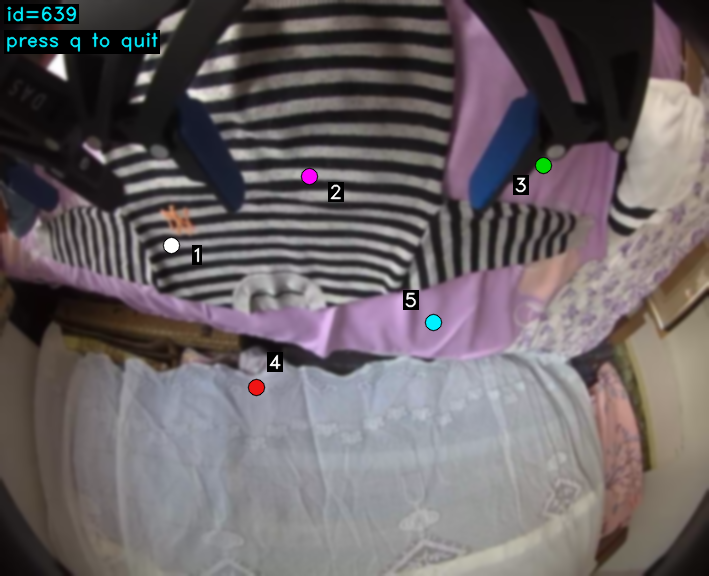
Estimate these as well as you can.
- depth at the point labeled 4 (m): 0.557
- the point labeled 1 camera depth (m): 0.338
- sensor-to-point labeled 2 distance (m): 0.276
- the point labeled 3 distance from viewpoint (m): 0.252
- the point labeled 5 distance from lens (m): 0.503
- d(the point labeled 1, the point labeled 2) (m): 0.244
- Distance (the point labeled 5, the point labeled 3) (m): 0.343
